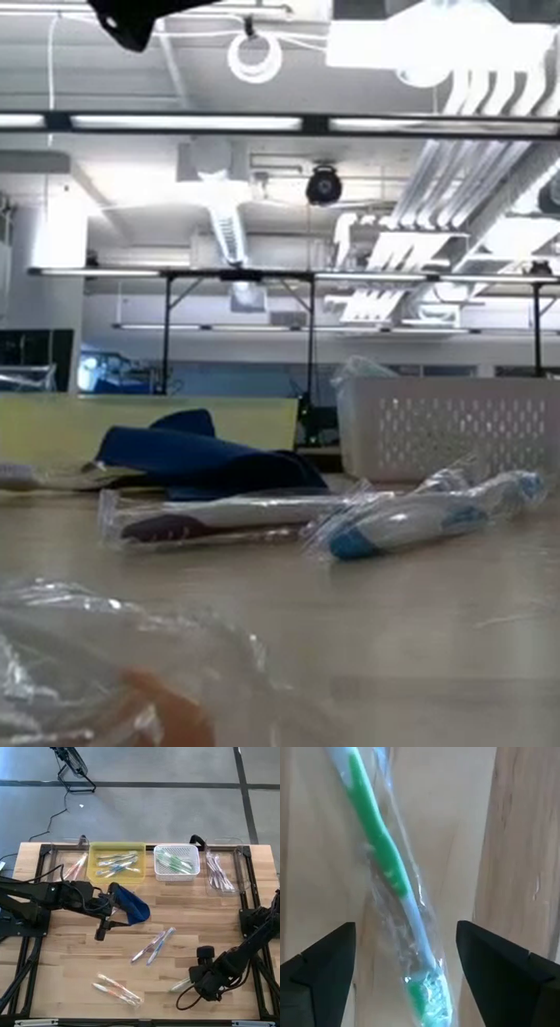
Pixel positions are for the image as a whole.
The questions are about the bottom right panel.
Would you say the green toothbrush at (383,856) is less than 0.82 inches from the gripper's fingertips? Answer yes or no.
No.
